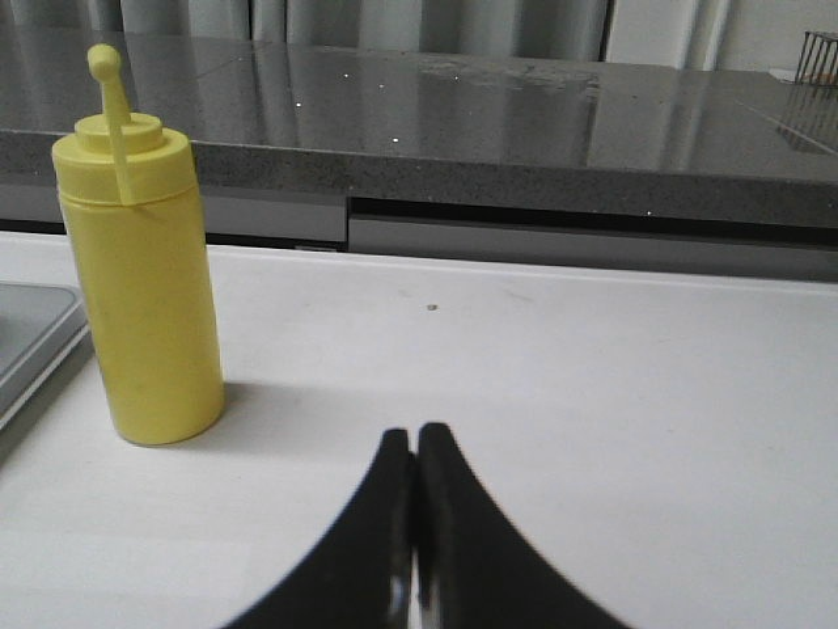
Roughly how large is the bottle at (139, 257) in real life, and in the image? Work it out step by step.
Actual span ≈ 20.5 cm
Opposite edges: (102, 43), (172, 443)
Span in the image = √((172 − 102)² + (443 − 43)²) = 406 px
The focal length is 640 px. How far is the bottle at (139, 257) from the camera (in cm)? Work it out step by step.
Distance from the camera = focal length × actual span ÷ span in the image = 640 × 20.5 ÷ 406 = 32.3 cm
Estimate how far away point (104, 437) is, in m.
0.36
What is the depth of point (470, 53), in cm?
112.8
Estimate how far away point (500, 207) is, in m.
0.60
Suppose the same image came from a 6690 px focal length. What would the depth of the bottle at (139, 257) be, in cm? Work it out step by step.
Distance from the camera = focal length × actual span ÷ span in the image = 6690 × 20.5 ÷ 406 = 337.8 cm
